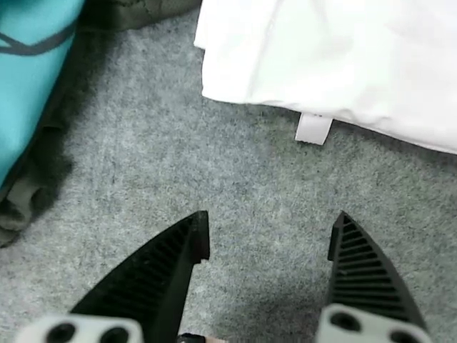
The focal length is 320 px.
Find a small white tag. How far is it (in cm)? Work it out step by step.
Position in the image: (313, 128)
Edge pixels: (298, 125), (327, 132)
Span in pixels = sqrt((327 - 298)^2 + (132 - 125)^2) = 30 px
True span: about 1.4 cm
Depth = focal length * true span / span in pixels = 320 * 1.4 / 30 = 14.9 cm
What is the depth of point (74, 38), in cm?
13.6
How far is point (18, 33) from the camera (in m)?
0.12
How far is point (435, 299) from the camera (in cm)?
19.4
